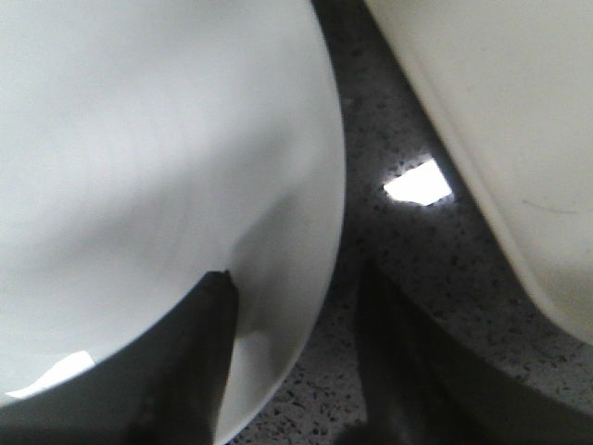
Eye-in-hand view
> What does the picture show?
A blurry close-up shows a smooth white object with a curved edge and a cream-coloured object on a dark speckled surface, with dark gripper fingers at the bottom.
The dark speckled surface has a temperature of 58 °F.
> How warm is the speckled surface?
The speckled surface is at 58 °F.
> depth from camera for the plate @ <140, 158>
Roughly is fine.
12 centimeters
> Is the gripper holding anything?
It doesn't appear to be holding anything, though one finger is over or near the white curved object.
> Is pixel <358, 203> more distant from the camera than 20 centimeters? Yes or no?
No
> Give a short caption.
Gripper above white curved object on speckled surface
